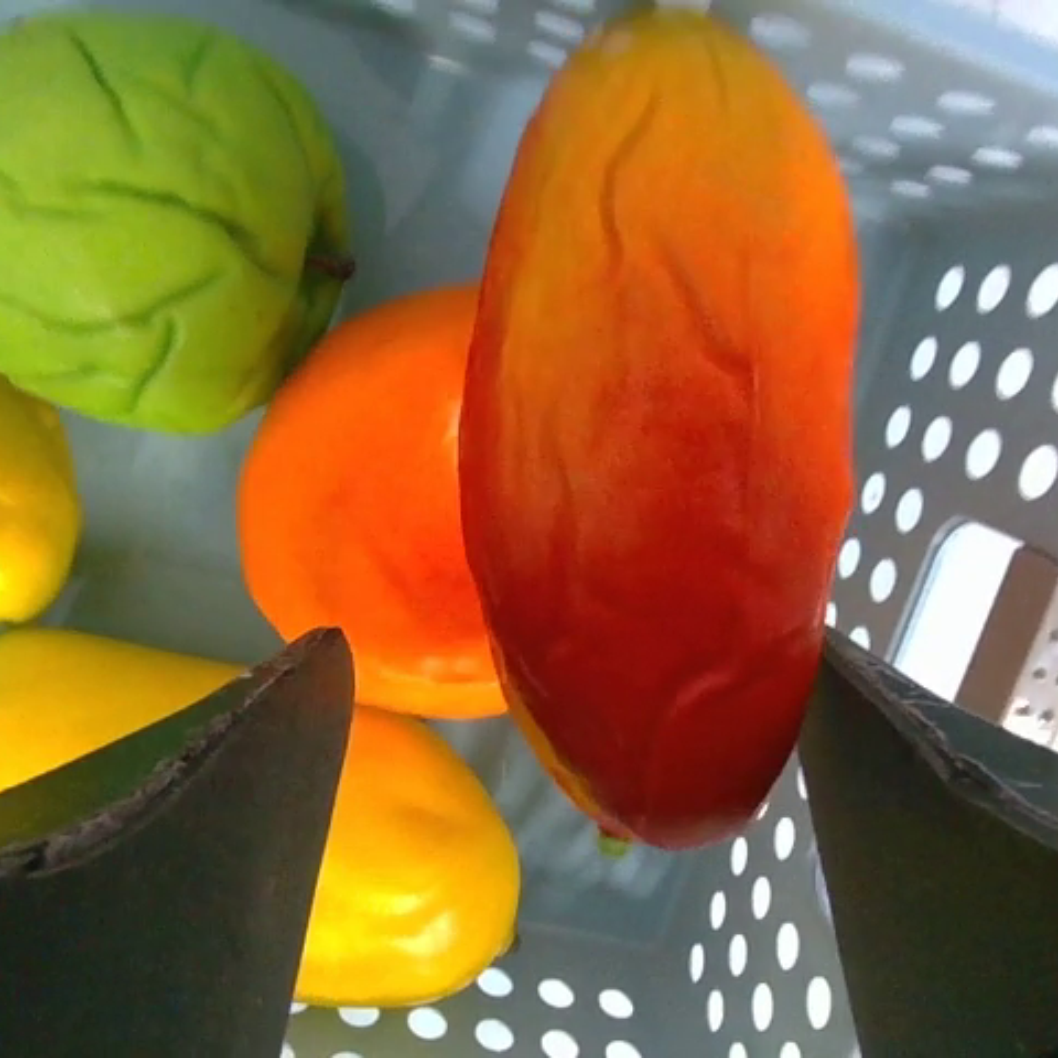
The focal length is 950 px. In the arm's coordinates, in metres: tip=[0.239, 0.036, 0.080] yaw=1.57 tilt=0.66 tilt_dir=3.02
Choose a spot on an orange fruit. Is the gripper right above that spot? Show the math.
Orange fruit: at (347, 505)
Where the gripper would land: (567, 651)
Gap right in the picture: about -0.035 m
Gap up in the picture: about 0.022 m
Picture right, in the arm's axes = (cos(yaw), sin(yaw)) = (cos(1.57), sin(1.57)) = (0.001, 1.000)
Picture up, in the arm's axes = (-sin(yaw), cos(yaw)) = (-1.000, 0.001)
Move = gap right * picture right + gap up * picture up = -0.035 * (0.001, 1.000) + 0.022 * (-1.000, 0.001) = (-0.022, -0.035) m
Goal = tip + move = (0.239, 0.036) + (-0.022, -0.035) = (0.217, 0.001) m
Length of the move = sqrt((-0.022)^2 + (-0.035)^2) = 0.041 m
Lined up (within 0.02 m)? 0.041 >= 0.02, so no
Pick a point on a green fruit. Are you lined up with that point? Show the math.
Green fruit: at (106, 175)
Where the gripper would land: (567, 651)
Gap right in the picture: about -0.064 m
Gap up in the picture: about 0.071 m
Picture right, in the arm's axes = (cos(yaw), sin(yaw)) = (cos(1.57), sin(1.57)) = (0.001, 1.000)
Picture up, in the arm's axes = (-sin(yaw), cos(yaw)) = (-1.000, 0.001)
Move = gap right * picture right + gap up * picture up = -0.064 * (0.001, 1.000) + 0.071 * (-1.000, 0.001) = (-0.071, -0.064) m
Goal = tip + move = (0.239, 0.036) + (-0.071, -0.064) = (0.168, -0.028) m
Length of the move = sqrt((-0.071)^2 + (-0.064)^2) = 0.096 m
Lined up (within 0.02 m)? 0.096 >= 0.02, so no
